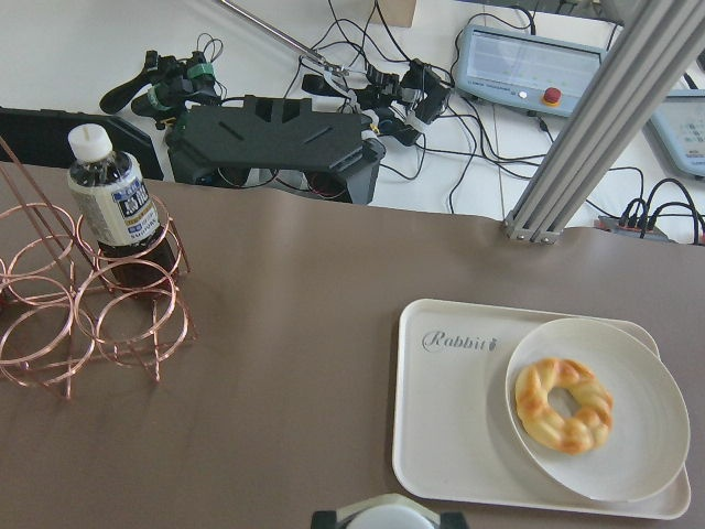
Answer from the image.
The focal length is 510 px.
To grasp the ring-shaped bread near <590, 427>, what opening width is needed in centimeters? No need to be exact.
10 cm
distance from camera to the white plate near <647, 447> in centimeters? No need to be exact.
54 cm
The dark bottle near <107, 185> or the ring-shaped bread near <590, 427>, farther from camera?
the ring-shaped bread
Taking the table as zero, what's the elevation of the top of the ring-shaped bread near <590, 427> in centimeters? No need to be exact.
3 cm
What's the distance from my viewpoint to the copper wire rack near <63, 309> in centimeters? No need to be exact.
57 cm
